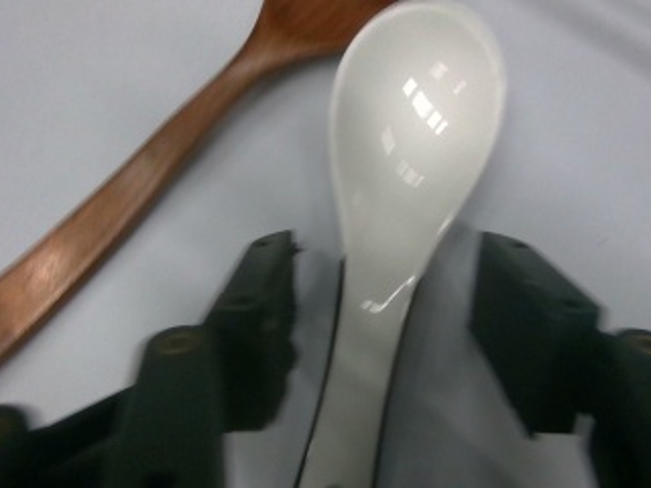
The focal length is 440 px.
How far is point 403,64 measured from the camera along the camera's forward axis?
9.4 centimetres

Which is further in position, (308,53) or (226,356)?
(308,53)

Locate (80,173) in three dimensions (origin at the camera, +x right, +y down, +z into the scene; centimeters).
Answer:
(-6.6, -1.9, 12.1)

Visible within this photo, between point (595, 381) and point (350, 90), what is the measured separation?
2.79 inches

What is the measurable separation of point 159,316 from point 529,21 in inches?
5.48

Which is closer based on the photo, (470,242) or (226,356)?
(226,356)

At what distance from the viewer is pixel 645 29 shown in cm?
13.5

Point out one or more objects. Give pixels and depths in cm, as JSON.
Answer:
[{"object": "glossy white spoon", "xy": [397, 204], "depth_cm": 9.4}]

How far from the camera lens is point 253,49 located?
0.406 feet

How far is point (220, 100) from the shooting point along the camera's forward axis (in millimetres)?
121

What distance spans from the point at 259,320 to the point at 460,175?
0.170 ft

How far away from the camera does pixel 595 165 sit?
12.2 cm

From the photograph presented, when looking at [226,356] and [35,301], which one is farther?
[35,301]

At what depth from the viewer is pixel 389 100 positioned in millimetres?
95

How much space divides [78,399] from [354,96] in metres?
0.095

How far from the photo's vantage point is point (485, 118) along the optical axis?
92 millimetres

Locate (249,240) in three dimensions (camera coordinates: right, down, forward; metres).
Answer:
(-0.020, -0.001, 0.116)

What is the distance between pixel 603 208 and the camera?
0.118 meters
